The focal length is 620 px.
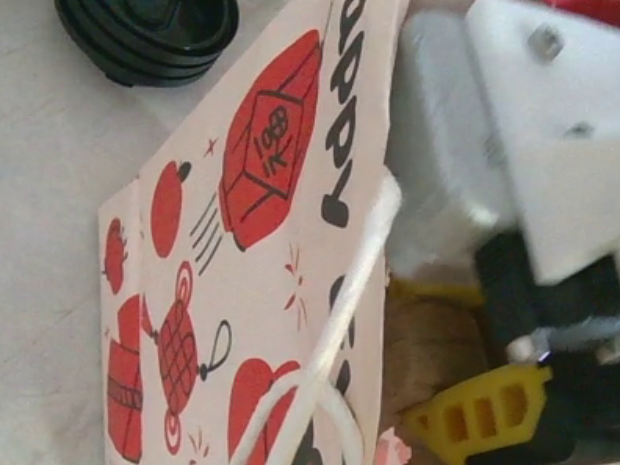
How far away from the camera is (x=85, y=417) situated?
303 mm

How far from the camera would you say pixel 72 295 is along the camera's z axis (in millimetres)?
317

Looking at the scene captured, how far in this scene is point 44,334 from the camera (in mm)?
305

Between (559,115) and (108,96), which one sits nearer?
(559,115)

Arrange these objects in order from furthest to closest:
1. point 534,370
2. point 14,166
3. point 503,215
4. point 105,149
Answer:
point 105,149, point 14,166, point 534,370, point 503,215

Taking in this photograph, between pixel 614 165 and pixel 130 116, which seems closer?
pixel 614 165

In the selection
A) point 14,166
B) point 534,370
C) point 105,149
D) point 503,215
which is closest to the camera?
point 503,215

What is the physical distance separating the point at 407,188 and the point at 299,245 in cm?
3.0

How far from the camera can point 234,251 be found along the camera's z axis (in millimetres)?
155

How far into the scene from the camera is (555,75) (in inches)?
3.56

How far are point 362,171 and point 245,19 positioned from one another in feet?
1.125

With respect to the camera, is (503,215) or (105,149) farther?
(105,149)

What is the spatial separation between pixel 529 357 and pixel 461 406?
0.070m

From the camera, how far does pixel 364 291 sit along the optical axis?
0.091m

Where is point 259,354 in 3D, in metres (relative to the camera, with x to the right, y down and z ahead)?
(-0.011, 0.027, 0.136)

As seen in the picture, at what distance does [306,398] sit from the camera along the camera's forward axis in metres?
0.097

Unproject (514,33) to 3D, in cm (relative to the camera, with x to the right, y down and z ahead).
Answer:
(3.0, -2.9, 9.1)

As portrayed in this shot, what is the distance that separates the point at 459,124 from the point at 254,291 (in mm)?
70

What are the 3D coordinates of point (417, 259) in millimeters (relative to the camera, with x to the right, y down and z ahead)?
(18, 5, 103)

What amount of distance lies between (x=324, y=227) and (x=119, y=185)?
0.258 m

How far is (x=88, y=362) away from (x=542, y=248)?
10.96 inches

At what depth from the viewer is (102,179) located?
1.116 ft

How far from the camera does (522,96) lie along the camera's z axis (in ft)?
0.281
